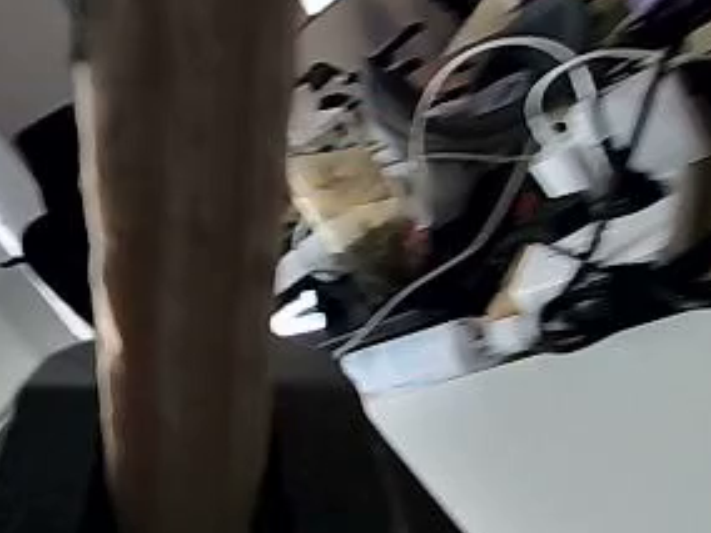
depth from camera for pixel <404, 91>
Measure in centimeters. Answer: 62.4
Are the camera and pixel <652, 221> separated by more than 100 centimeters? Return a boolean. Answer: false
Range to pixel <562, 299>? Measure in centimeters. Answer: 48.6
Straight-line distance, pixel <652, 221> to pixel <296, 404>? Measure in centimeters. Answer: 46.4
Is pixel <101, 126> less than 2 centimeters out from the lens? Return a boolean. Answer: false
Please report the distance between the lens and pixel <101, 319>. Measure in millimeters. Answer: 58
